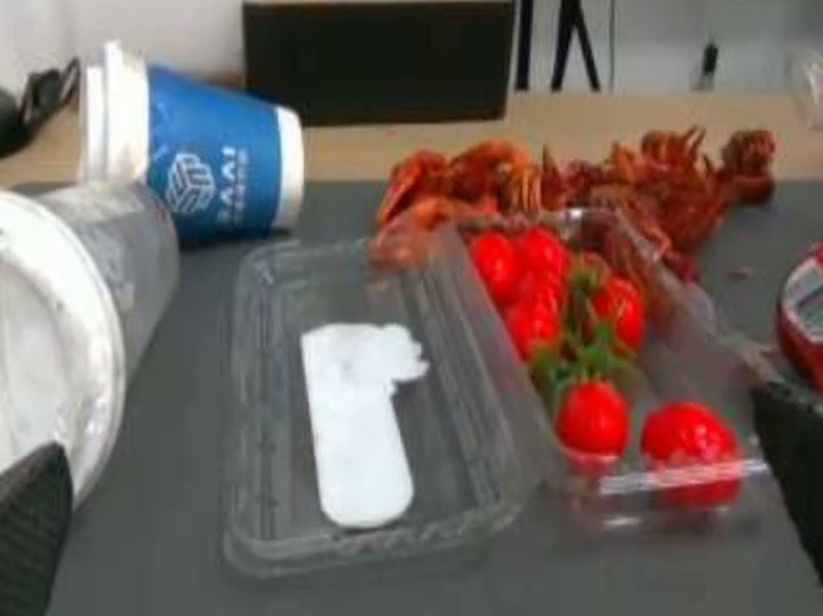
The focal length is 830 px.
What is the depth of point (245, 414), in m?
0.342
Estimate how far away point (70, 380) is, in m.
0.268
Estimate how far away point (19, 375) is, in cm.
26.7
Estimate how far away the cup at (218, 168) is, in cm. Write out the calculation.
Real size ~ 12.8 cm
Endpoints: (82, 117), (301, 200)
Apparent size = sqrt((301 - 82)**2 + (200 - 117)**2) = 234 px
Depth = focal length * real size / apparent size = 830 * 12.8 / 234 = 45.4 cm
